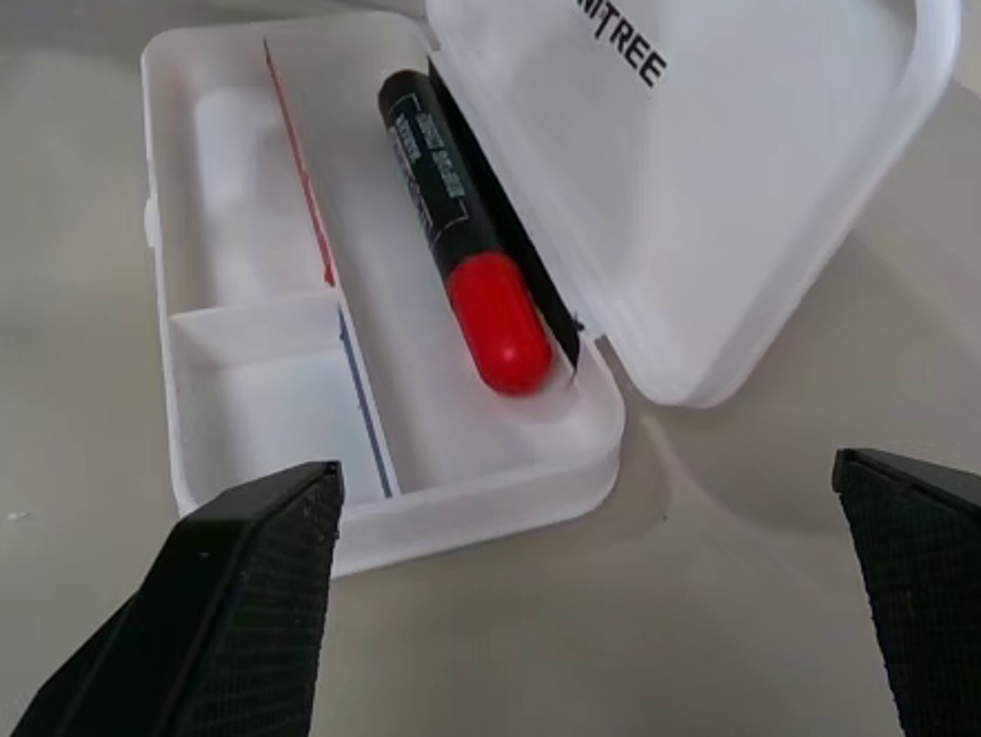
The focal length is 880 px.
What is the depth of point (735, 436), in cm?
18.1
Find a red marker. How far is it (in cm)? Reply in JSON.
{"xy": [487, 294], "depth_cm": 18.4}
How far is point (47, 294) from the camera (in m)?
0.201
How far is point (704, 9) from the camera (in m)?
0.158
